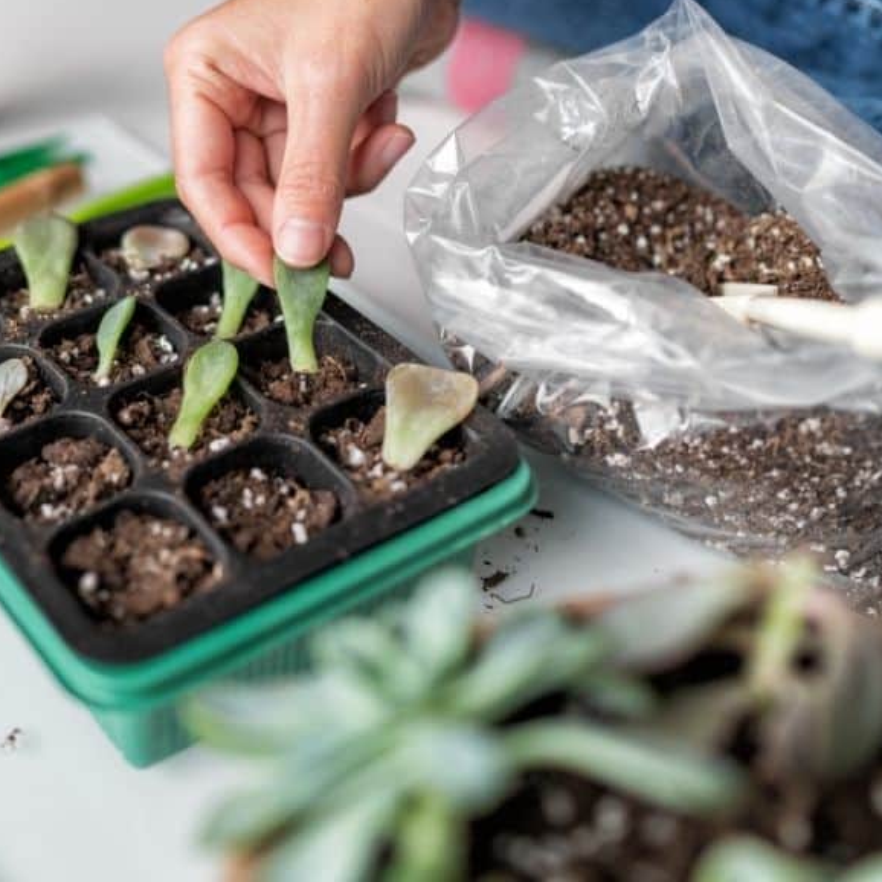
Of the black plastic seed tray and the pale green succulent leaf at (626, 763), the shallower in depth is the pale green succulent leaf.
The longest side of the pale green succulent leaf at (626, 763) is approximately 56 millimeters.
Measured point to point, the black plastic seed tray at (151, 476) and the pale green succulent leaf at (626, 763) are 224 millimeters apart.
